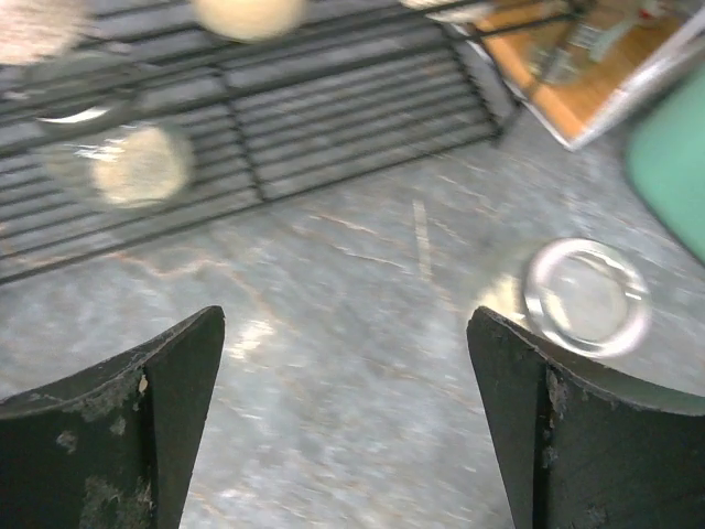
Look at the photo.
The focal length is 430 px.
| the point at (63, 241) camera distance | 33 cm |
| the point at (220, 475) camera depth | 29 cm |
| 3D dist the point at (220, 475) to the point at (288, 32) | 28 cm |
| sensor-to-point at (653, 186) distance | 35 cm |
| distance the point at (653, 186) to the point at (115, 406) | 41 cm |
